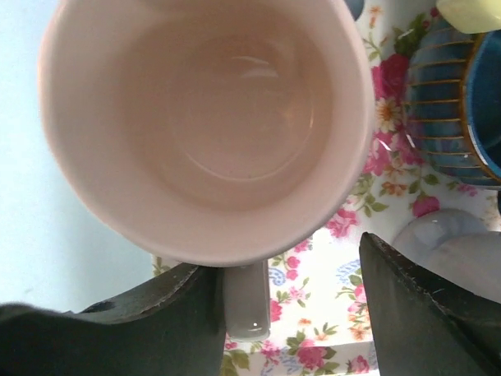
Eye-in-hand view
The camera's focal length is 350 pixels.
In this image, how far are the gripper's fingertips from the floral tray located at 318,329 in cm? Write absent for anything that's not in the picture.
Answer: About 8.8 cm.
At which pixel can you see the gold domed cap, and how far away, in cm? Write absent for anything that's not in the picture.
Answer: absent
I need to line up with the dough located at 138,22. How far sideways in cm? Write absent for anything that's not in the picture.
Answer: absent
